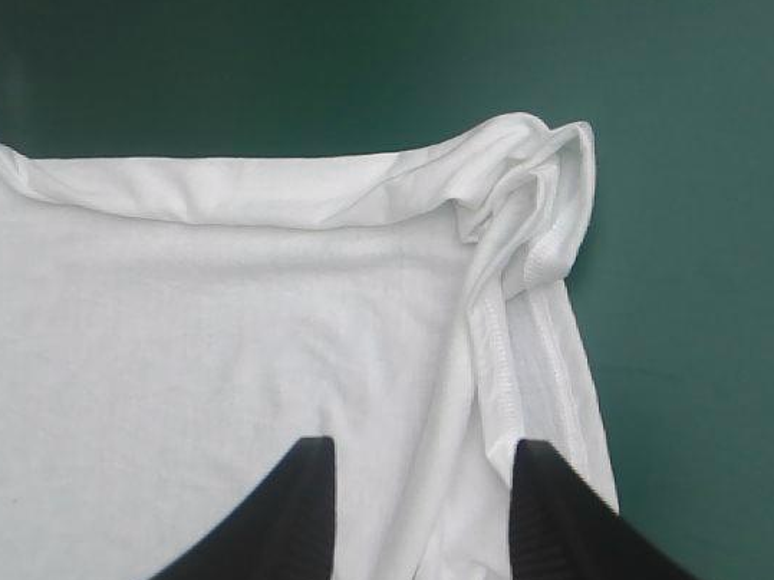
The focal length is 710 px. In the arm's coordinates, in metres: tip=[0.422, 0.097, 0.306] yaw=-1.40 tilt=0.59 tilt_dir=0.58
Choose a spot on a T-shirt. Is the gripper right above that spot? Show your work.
T-shirt: pixel (214, 322)
Spot straight below the gripper: (535, 452)
Offset right in the picture ~ -0.170 m
Offset up in the picture ~ 0.064 m
Picture right, in the arm's axes = (cos(yaw), sin(yaw)) = (cos(-1.40), sin(-1.40)) = (0.170, -0.985)
Picture up, in the arm's axes = (-sin(yaw), cos(yaw)) = (0.985, 0.170)
Move = offset right * picture right + offset up * picture up = -0.170 * (0.170, -0.985) + 0.064 * (0.985, 0.170) = (0.034, 0.178) m
Goal = tip + move = (0.422, 0.097) + (0.034, 0.178) = (0.456, 0.275) m
Length of the move = sqrt(0.034**2 + 0.178**2) = 0.181 m
Lined up (within 0.02 m)? 0.181 >= 0.02, so no
